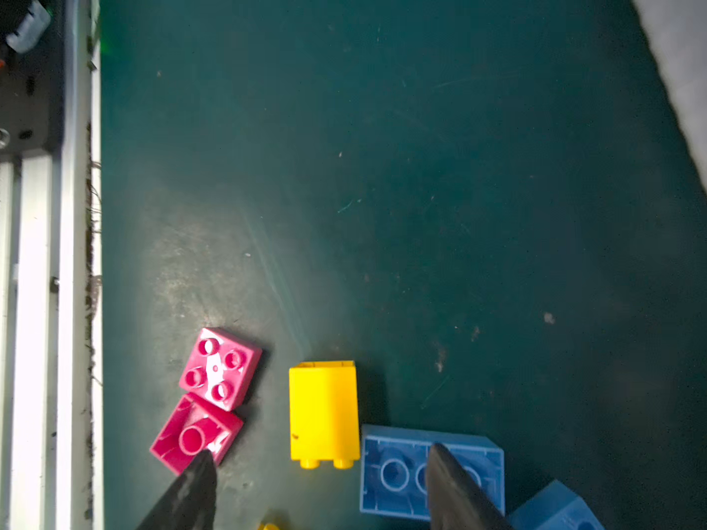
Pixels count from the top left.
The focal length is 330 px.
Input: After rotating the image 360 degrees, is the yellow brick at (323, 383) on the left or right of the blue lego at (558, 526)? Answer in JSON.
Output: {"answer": "left"}
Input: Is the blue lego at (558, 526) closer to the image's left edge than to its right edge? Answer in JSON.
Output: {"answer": "no"}
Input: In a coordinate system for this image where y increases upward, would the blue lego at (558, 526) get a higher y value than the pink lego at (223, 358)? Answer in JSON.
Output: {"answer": "no"}
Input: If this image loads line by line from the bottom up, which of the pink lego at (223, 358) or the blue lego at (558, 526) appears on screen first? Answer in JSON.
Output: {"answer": "the blue lego"}
